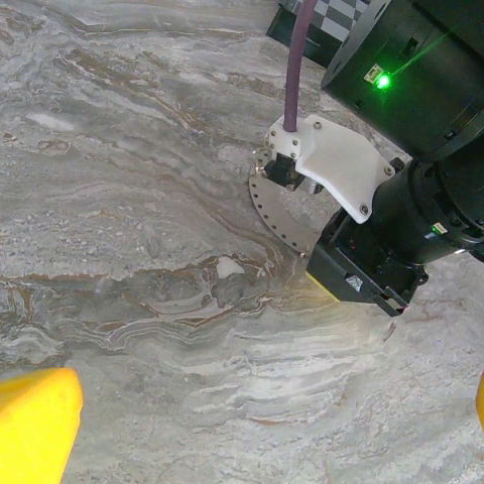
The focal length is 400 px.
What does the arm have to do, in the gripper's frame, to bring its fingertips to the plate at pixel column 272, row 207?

0.4 centimetres to the left; 5.2 centimetres down; 26.5 centimetres forward

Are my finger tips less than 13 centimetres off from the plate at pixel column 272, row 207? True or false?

false

